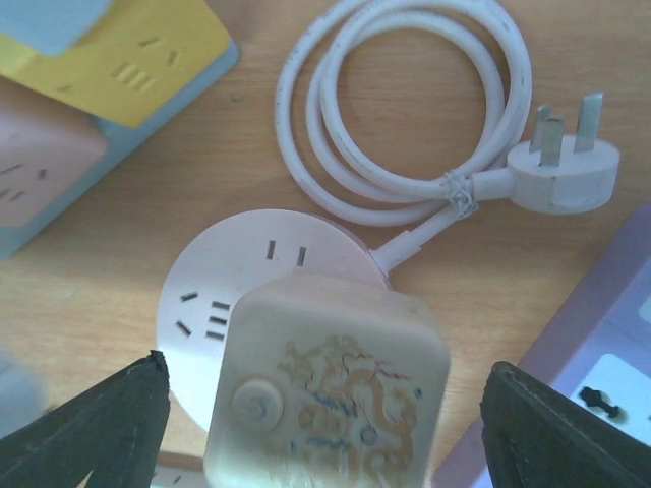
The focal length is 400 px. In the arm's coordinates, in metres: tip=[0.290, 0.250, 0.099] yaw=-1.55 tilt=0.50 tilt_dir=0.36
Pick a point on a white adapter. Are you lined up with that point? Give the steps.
White adapter: pixel (333, 378)
Where the gripper would land: (325, 381)
Error right in the image: about 0.002 m
Error up in the image: about 0.001 m
Image right, in the arm's axes = (cos(yaw), sin(yaw)) = (cos(-1.55), sin(-1.55)) = (0.021, -1.000)
Image up, in the arm's axes = (-sin(yaw), cos(yaw)) = (1.000, 0.021)
Move = error right * image right + error up * image up = 0.002 * (0.021, -1.000) + 0.001 * (1.000, 0.021) = (0.001, -0.002) m
Goal = tip + move = (0.290, 0.250) + (0.001, -0.002) = (0.291, 0.248) m
Distance to move = sqrt(0.001^2 + (-0.002)^2) = 0.002 m
Lined up (within 0.02 m)? 0.002 < 0.02, so yes
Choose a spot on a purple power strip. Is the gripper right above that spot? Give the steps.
Purple power strip: pixel (604, 317)
Where the gripper would land: (325, 381)
Error right in the image: about 0.088 m
Error up in the image: about 0.008 m
Image right, in the arm's axes = (cos(yaw), sin(yaw)) = (cos(-1.55), sin(-1.55)) = (0.021, -1.000)
Image up, in the arm's axes = (-sin(yaw), cos(yaw)) = (1.000, 0.021)
Move = error right * image right + error up * image up = 0.088 * (0.021, -1.000) + 0.008 * (1.000, 0.021) = (0.010, -0.088) m
Goal = tip + move = (0.290, 0.250) + (0.010, -0.088) = (0.300, 0.162) m
Distance to move = sqrt(0.010^2 + (-0.088)^2) = 0.089 m
Lined up (within 0.02 m)? 0.089 >= 0.02, so no
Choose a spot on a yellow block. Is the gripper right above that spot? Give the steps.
Yellow block: pixel (150, 46)
Where the gripper would land: (325, 381)
Error right in the image: about -0.065 m
Error up in the image: about 0.100 m
Image right, in the arm's axes = (cos(yaw), sin(yaw)) = (cos(-1.55), sin(-1.55)) = (0.021, -1.000)
Image up, in the arm's axes = (-sin(yaw), cos(yaw)) = (1.000, 0.021)
Move = error right * image right + error up * image up = -0.065 * (0.021, -1.000) + 0.100 * (1.000, 0.021) = (0.099, 0.067) m
Goal = tip + move = (0.290, 0.250) + (0.099, 0.067) = (0.389, 0.317) m
Distance to move = sqrt(0.099^2 + 0.067^2) = 0.120 m
Lined up (within 0.02 m)? 0.120 >= 0.02, so no
